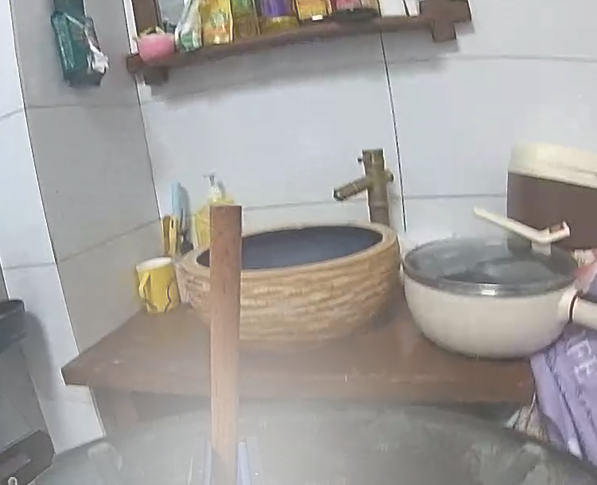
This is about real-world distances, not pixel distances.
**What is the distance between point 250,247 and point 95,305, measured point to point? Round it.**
34 cm

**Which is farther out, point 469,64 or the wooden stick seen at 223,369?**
point 469,64

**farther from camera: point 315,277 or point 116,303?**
point 116,303

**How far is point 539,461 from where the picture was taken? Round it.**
44 cm

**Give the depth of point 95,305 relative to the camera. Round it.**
92 cm

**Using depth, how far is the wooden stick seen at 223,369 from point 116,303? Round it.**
96 cm

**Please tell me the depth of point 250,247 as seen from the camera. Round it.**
100 cm

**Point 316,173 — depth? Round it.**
109 cm

